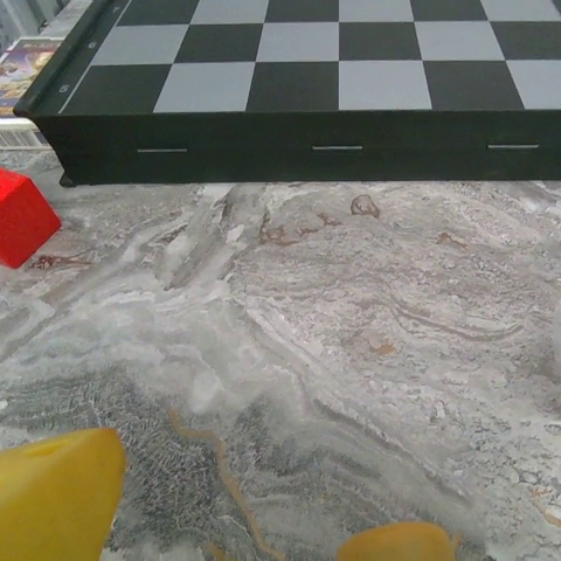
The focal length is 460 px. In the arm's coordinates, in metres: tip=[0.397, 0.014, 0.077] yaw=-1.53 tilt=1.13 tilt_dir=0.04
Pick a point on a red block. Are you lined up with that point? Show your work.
Red block: at (5, 210)
Spot straight below the gripper: (348, 518)
Gap right in the picture ≈ -0.140 m
Gap up in the picture ≈ 0.107 m
Picture right, in the arm's axes = (cos(yaw), sin(yaw)) = (cos(-1.53), sin(-1.53)) = (0.041, -0.999)
Picture up, in the arm's axes = (-sin(yaw), cos(yaw)) = (0.999, 0.041)
Move = gap right * picture right + gap up * picture up = -0.140 * (0.041, -0.999) + 0.107 * (0.999, 0.041) = (0.101, 0.144) m
Target = tip + move = (0.397, 0.014) + (0.101, 0.144) = (0.498, 0.158) m
Distance to move = sqrt(0.101^2 + 0.144^2) = 0.176 m
Lined up (within 0.02 m)? 0.176 >= 0.02, so no
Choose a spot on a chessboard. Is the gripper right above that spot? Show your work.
Chessboard: at (361, 140)
Spot straight below the gripper: (348, 518)
Gap right in the picture ≈ 0.006 m
Gap up in the picture ≈ 0.147 m
Picture right, in the arm's axes = (cos(yaw), sin(yaw)) = (cos(-1.53), sin(-1.53)) = (0.041, -0.999)
Picture up, in the arm's axes = (-sin(yaw), cos(yaw)) = (0.999, 0.041)
Move = gap right * picture right + gap up * picture up = 0.006 * (0.041, -0.999) + 0.147 * (0.999, 0.041) = (0.147, 0.000) m
Target = tip + move = (0.397, 0.014) + (0.147, 0.000) = (0.544, 0.014) m
Distance to move = sqrt(0.147^2 + 0.000^2) = 0.147 m
Lined up (within 0.02 m)? 0.147 >= 0.02, so no
